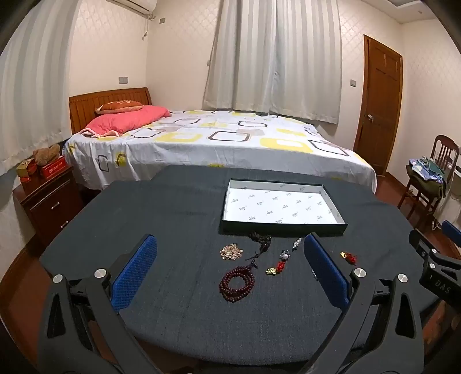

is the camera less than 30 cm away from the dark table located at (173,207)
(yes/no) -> No
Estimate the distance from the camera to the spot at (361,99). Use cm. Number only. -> 166.5
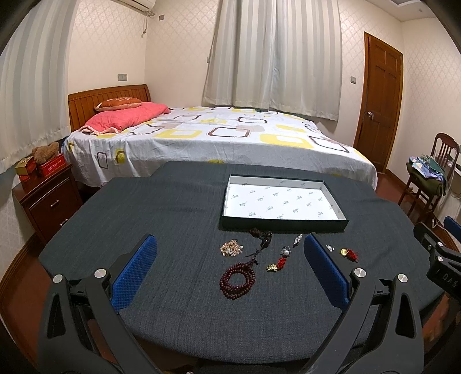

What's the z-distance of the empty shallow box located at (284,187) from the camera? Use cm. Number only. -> 57.1
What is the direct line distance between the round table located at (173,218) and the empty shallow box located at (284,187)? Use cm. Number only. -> 36.1
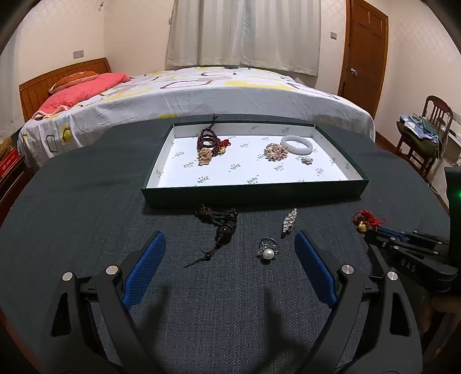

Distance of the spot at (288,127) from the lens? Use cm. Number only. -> 37.1
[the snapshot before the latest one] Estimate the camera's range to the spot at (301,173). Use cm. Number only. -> 70.7
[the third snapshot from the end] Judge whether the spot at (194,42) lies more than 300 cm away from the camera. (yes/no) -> No
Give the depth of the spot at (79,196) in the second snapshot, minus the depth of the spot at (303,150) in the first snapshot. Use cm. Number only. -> 22.0
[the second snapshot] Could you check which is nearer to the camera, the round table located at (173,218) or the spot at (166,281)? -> spot at (166,281)
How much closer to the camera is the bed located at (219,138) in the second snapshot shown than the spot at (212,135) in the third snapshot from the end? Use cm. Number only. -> 12.8
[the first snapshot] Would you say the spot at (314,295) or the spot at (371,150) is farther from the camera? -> spot at (371,150)
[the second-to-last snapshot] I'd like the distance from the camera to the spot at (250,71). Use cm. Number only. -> 169.9
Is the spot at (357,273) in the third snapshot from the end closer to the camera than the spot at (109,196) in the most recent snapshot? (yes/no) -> Yes
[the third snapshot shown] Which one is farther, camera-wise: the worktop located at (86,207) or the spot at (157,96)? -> spot at (157,96)
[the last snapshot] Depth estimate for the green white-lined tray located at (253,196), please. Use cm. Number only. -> 20.9
